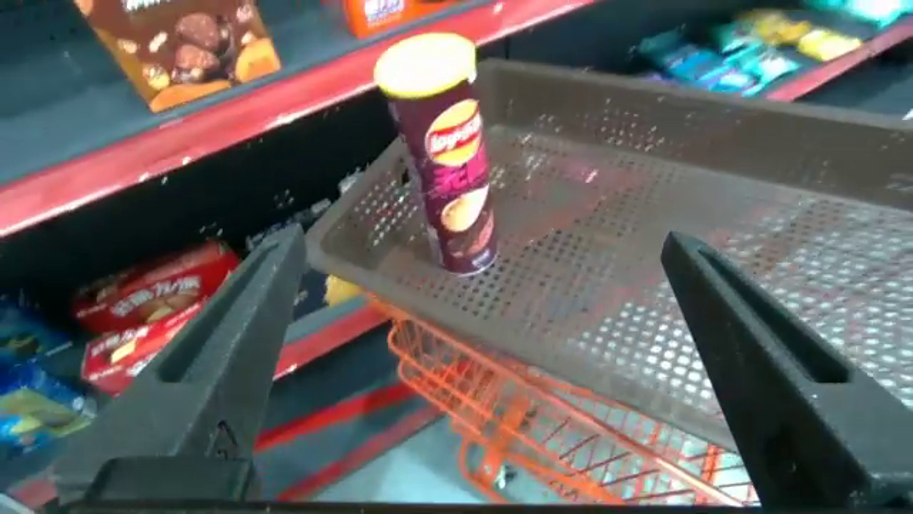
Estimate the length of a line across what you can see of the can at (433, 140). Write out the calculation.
Actual size ≈ 21.0 cm
Opposite edges: (421, 35), (449, 271)
Size in pixels = sqrt((449 - 421)^2 + (271 - 35)^2) = 238 px
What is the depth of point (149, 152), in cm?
46.1
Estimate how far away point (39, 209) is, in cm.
44.2
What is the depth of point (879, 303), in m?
0.388
